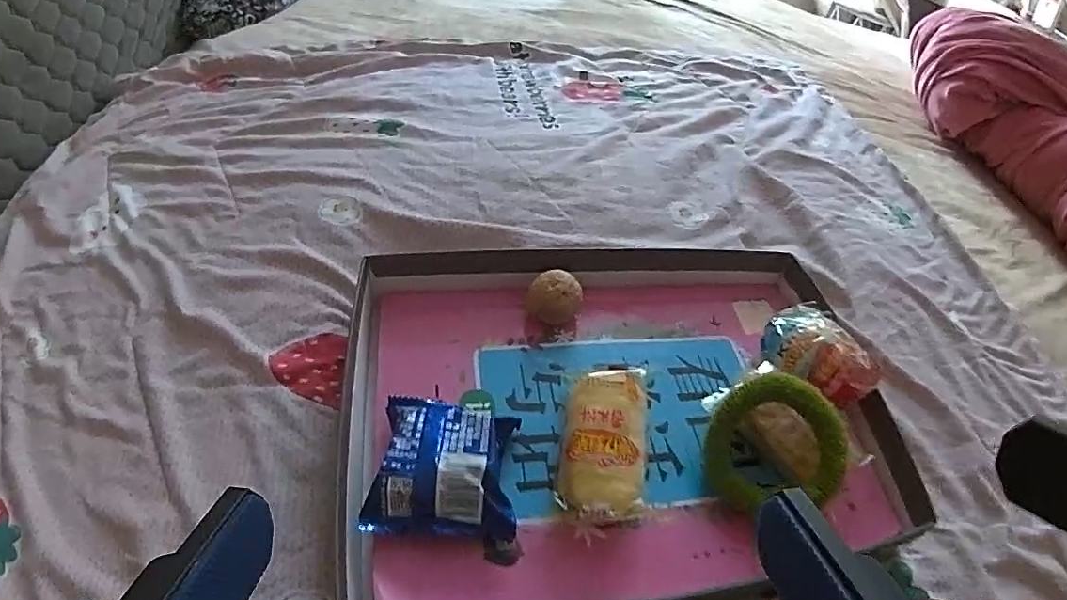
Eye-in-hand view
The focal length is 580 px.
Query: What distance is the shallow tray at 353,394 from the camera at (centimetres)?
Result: 29.3 cm
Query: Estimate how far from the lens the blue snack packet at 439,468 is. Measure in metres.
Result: 0.263 m
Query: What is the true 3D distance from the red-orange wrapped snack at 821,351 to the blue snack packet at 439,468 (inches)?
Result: 8.7 in
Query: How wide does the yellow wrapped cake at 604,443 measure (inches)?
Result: 1.7 in
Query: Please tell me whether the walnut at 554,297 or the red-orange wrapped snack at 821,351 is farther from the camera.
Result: the walnut
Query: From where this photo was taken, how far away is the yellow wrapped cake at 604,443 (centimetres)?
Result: 27.8 cm
